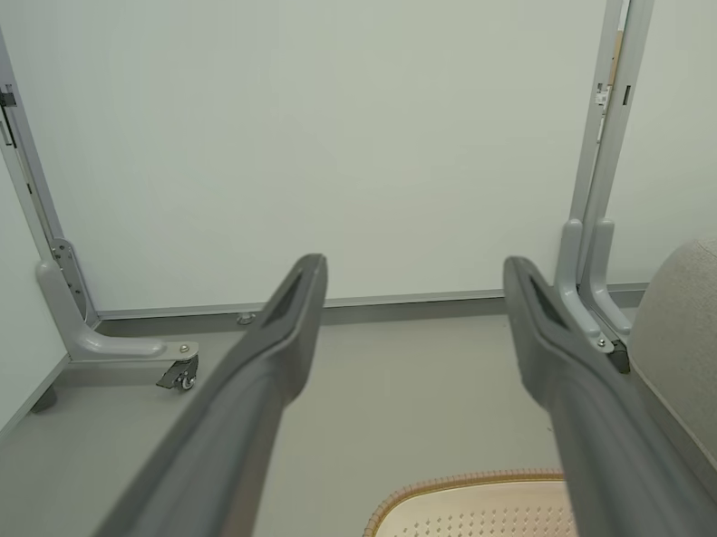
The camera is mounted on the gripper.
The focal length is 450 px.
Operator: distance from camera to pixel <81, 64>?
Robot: 68.6cm
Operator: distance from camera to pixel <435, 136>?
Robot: 76.0cm
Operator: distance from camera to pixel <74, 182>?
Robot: 77.5cm
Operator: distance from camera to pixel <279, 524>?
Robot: 60.3cm
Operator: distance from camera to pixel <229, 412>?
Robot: 6.9cm
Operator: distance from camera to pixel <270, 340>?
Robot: 8.0cm
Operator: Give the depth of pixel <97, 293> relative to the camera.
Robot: 88.5cm
